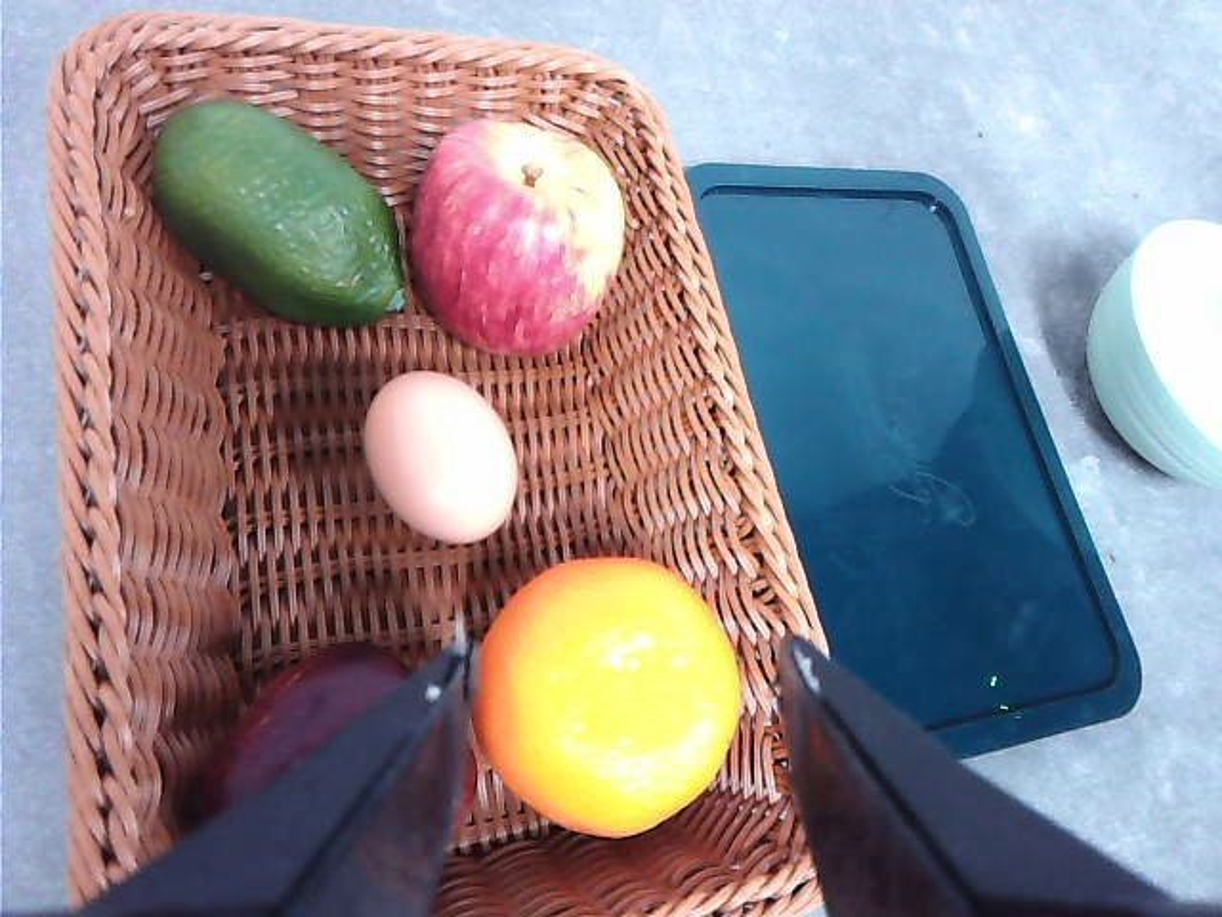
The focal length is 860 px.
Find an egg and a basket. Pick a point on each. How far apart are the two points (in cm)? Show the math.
Egg: at (440, 449), depth ≈ 26.2 cm
Basket: at (235, 545), depth ≈ 27.3 cm
Difference across the image ≈ 7.2 cm
Depth difference = 27.3 − 26.2 = 1.1 cm
Distance = √(difference across the image² + depth difference²) = √(7.2² + 1.1²) = 7.3 cm
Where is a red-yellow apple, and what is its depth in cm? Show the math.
Pixel: (520, 205)
Opposite edges: (483, 348), (546, 130)
Apparent size = √((546 − 483)² + (348 − 130)²) = 227 px
True size ≈ 7.6 cm
Depth = focal length × true size / apparent size = 860 × 7.6 / 227 = 28.8 cm
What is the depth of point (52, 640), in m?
0.256
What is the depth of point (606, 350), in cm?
33.0
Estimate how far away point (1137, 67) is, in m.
0.573
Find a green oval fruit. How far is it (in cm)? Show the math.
Pixel: (260, 201)
Opposite edges: (235, 284), (329, 149)
Apparent size = √((329 − 235)² + (284 − 149)²) = 165 px
True size ≈ 5.3 cm
Depth = focal length × true size / apparent size = 860 × 5.3 / 165 = 27.6 cm
